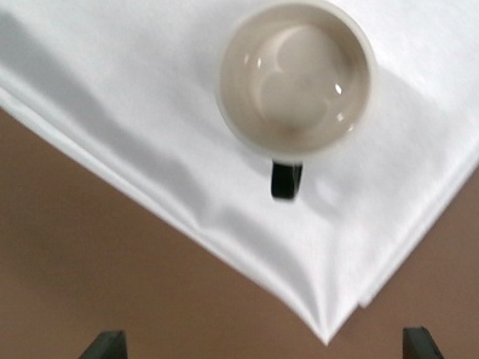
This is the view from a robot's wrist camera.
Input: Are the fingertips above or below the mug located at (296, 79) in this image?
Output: Below.
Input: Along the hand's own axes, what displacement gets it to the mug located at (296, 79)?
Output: 0.013 m to the right / 0.102 m up / 0.198 m forward.
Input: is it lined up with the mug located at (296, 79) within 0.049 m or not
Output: No.
